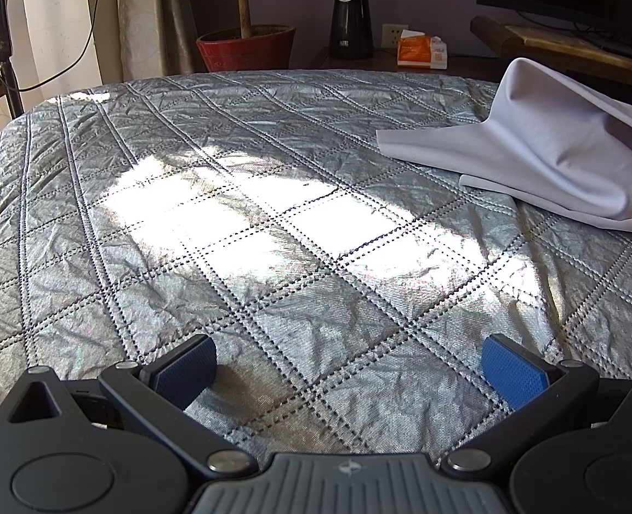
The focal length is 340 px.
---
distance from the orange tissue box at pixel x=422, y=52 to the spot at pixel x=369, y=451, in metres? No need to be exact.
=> 0.92 m
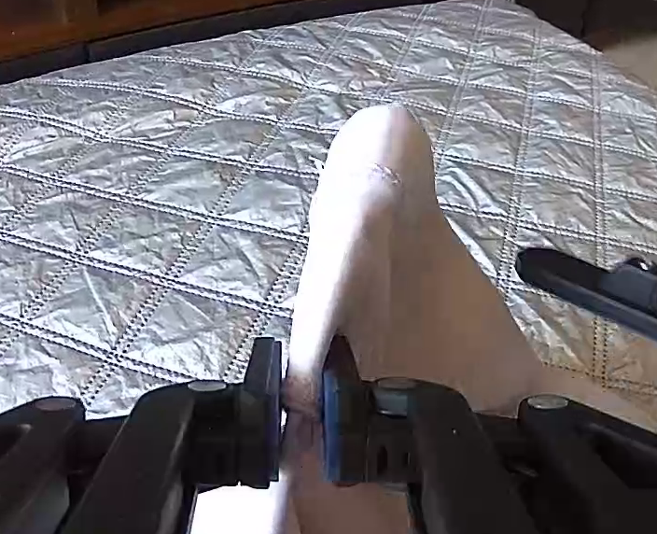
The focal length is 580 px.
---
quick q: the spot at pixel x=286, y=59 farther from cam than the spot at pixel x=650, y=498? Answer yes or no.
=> yes
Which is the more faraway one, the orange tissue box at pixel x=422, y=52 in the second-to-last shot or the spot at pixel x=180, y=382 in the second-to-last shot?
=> the orange tissue box at pixel x=422, y=52 in the second-to-last shot
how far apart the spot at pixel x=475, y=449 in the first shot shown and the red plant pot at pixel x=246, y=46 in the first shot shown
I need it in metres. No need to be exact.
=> 0.88 m
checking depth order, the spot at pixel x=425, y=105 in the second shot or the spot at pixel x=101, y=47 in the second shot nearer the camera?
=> the spot at pixel x=425, y=105 in the second shot
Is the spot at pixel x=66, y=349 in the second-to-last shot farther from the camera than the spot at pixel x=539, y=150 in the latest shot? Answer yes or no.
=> no
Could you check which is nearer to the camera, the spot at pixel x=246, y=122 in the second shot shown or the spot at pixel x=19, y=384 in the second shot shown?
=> the spot at pixel x=19, y=384 in the second shot shown
